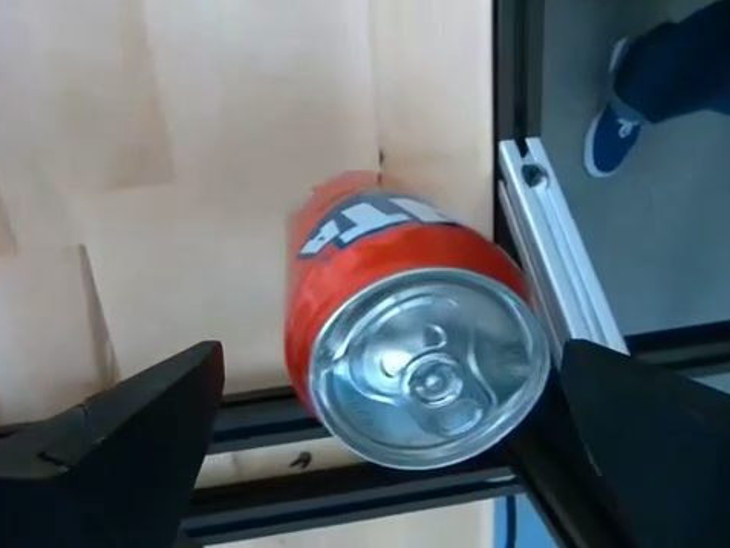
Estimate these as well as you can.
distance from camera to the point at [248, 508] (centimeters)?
25.0 centimeters

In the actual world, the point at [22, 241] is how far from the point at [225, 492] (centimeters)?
15.7 centimeters

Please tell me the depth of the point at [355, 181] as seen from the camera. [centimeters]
21.9 centimeters

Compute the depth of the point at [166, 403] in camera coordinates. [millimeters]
79 millimeters

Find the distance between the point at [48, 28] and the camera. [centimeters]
18.7 centimeters

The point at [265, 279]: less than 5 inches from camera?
no

